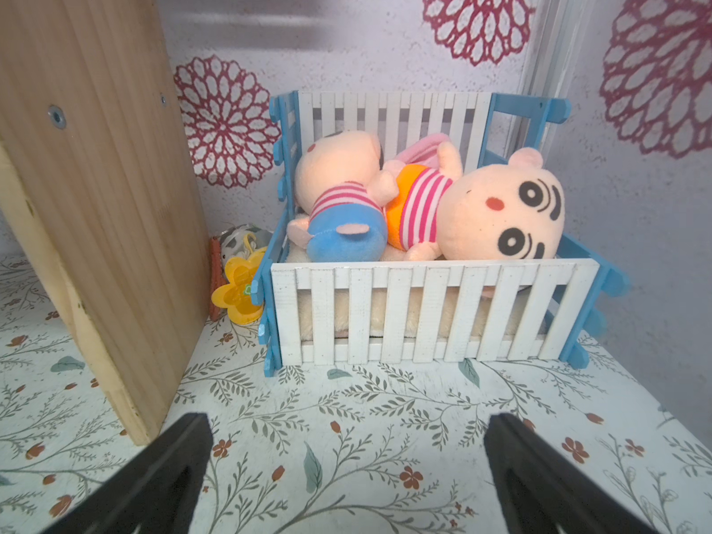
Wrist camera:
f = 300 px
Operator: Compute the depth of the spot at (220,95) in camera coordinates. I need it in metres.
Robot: Roughly 0.419 metres
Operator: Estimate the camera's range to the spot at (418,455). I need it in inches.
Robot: Roughly 8.8 inches
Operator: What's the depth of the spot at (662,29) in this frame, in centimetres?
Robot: Roughly 28.8 centimetres
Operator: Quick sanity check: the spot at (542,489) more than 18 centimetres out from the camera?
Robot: Nope
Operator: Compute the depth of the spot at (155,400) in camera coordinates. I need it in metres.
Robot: Roughly 0.225 metres
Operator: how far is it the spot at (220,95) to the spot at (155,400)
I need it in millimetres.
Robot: Roughly 380 millimetres
